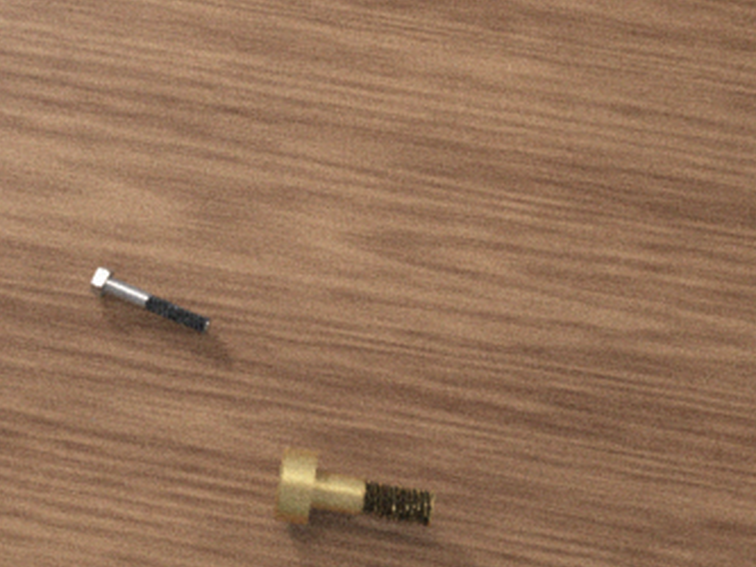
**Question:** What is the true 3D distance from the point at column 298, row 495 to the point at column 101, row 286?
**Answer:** 8.1 centimetres

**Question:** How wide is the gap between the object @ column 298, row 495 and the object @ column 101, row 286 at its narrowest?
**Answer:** 4.0 centimetres

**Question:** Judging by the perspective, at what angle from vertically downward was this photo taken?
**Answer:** 19 degrees

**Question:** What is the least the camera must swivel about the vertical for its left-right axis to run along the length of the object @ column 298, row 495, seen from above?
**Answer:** 8 degrees

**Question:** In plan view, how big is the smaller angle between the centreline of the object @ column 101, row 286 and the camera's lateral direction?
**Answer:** 22 degrees

